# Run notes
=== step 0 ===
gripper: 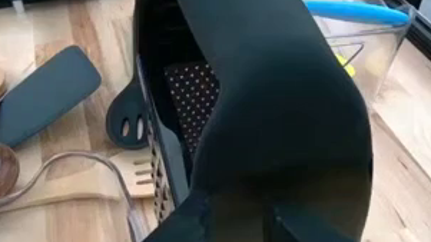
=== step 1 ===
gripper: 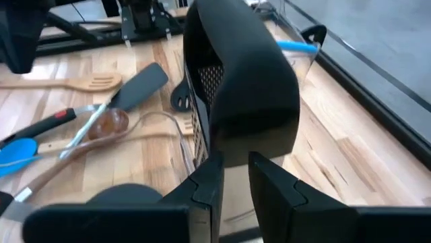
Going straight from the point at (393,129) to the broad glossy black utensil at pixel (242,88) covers 38.2 cm.
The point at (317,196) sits 6.1 cm from the camera.
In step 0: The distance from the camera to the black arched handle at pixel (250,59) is 10.6 cm.
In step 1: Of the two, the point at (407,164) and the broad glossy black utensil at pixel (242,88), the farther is the point at (407,164).
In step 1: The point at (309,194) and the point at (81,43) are 64.8 cm apart.
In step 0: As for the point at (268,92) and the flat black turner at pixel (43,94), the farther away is the flat black turner at pixel (43,94).
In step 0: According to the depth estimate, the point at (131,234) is 34.7 cm from the camera.
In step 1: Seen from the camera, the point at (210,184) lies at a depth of 7.0 cm.
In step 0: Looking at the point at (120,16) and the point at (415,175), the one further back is the point at (120,16).
